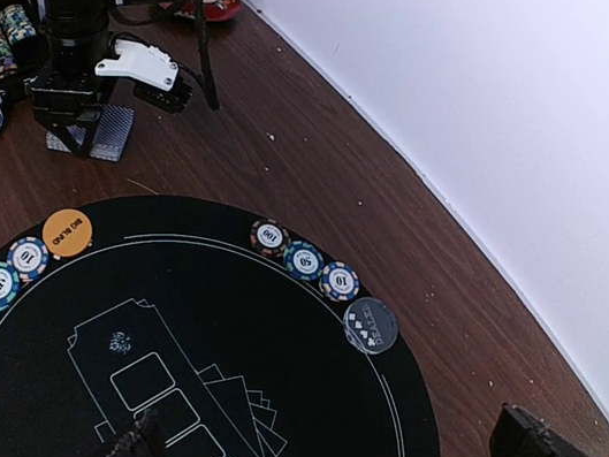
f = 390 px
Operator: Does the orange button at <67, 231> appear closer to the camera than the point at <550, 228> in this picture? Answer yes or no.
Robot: yes
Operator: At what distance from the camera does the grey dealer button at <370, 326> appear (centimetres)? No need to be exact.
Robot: The grey dealer button at <370, 326> sits about 38 centimetres away.
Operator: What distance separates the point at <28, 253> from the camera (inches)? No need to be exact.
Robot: I'd estimate 11 inches.
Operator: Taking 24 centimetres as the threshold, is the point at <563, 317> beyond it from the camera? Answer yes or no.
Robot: yes
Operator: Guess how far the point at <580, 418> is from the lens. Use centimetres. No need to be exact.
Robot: I'd estimate 44 centimetres.
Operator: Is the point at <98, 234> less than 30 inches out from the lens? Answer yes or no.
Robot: yes
